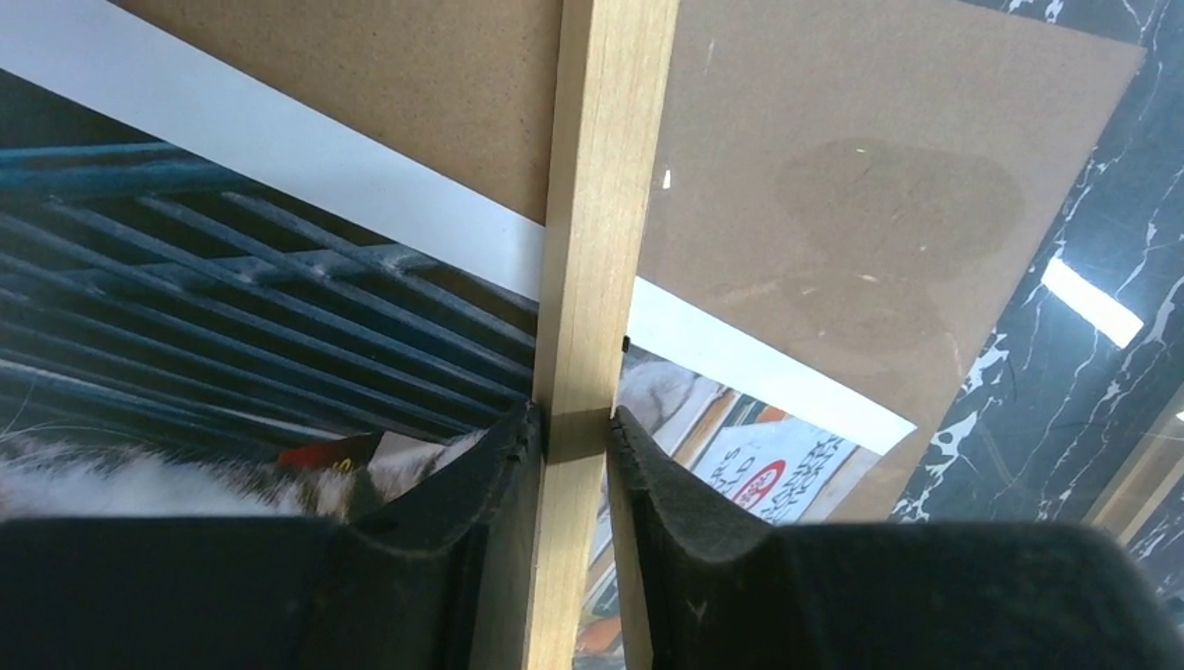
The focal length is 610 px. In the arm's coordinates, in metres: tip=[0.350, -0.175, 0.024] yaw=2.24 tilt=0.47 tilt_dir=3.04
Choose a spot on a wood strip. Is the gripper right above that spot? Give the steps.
Wood strip: pixel (615, 31)
Going straight down, the gripper lands at: (571, 412)
Error right in the picture ≈ 0.009 m
Error up in the picture ≈ 0.084 m
Picture right, in the arm's axes = (cos(yaw), sin(yaw)) = (cos(2.24), sin(2.24)) = (-0.620, 0.784)
Picture up, in the arm's axes = (-sin(yaw), cos(yaw)) = (-0.784, -0.620)
Move = error right · picture right + error up · picture up = 0.009 · (-0.620, 0.784) + 0.084 · (-0.784, -0.620) = (-0.071, -0.045) m
Goal = tip + move = (0.350, -0.175) + (-0.071, -0.045) = (0.279, -0.220) m
Length of the move = √((-0.071)² + (-0.045)²) = 0.084 m
Lined up (within 0.02 m)? 0.084 ≥ 0.02, so no
